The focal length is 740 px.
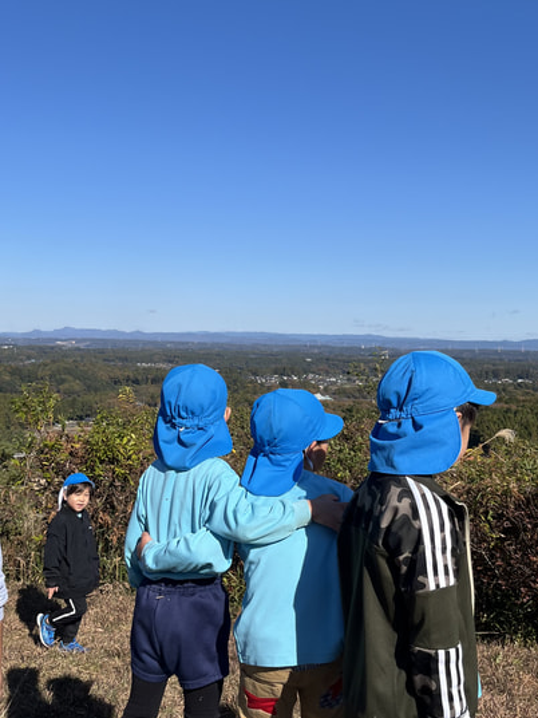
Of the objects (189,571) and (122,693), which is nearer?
(189,571)

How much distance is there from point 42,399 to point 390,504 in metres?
5.85

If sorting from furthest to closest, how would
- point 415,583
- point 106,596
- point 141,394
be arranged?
point 141,394
point 106,596
point 415,583

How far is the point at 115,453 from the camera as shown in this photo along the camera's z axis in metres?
7.42

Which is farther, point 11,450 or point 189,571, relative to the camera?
point 11,450

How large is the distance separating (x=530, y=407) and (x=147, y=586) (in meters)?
9.27

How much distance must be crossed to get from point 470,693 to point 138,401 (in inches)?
254

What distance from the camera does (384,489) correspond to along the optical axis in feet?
6.97

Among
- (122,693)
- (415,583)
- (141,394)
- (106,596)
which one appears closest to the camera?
(415,583)

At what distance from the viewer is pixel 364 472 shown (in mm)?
6819

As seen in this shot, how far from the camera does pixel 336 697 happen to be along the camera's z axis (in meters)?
2.52

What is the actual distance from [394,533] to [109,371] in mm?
45845

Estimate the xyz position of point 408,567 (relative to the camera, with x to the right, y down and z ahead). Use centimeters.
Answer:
(38, 57, 201)

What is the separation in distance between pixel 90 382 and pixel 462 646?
2947 cm

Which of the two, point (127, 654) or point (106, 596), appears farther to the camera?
point (106, 596)

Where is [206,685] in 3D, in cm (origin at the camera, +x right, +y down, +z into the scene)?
(-23, 119, 267)

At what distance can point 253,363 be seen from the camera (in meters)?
55.0

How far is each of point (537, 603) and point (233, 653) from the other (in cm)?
225

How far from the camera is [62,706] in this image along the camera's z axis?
472 centimetres

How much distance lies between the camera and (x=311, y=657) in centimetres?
247

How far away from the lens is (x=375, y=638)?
209 cm

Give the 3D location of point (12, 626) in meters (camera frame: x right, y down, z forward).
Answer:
(-2.19, 2.28, 6.22)

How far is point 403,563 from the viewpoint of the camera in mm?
2021
